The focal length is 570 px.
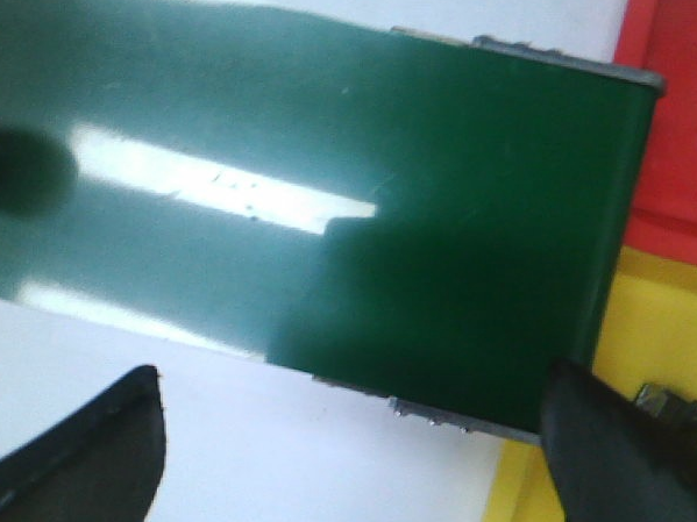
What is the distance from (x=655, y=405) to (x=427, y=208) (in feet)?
0.51

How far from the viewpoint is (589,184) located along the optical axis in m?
0.23

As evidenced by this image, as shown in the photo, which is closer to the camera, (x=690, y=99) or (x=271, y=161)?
(x=271, y=161)

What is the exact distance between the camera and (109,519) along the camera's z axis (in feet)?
0.30

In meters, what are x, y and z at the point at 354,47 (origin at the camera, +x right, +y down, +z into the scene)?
(0.002, -0.087, 0.231)

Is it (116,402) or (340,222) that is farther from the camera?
(340,222)

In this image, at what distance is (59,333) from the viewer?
0.31 m

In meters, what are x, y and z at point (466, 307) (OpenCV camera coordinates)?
(0.048, 0.019, 0.235)

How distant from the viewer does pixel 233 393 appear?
0.31 meters

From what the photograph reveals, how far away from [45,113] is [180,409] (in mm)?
165

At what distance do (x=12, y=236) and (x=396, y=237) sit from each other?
15.9 centimetres

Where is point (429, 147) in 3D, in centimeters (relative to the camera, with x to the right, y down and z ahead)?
(3.3, -4.6, 23.2)

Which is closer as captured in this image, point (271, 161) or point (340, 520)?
point (271, 161)

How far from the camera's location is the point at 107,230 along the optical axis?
23.8 centimetres

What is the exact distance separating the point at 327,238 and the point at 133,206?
81mm

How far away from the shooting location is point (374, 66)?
0.23 m

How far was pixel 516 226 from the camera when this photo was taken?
9.15 inches

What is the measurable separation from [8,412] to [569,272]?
29.7cm

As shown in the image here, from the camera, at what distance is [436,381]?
0.24 m

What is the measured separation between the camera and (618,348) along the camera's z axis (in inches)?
11.81

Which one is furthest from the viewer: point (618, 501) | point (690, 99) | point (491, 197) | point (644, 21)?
point (690, 99)

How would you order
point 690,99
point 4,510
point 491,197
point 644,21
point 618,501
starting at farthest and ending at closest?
1. point 690,99
2. point 644,21
3. point 491,197
4. point 618,501
5. point 4,510

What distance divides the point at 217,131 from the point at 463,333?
0.428 ft
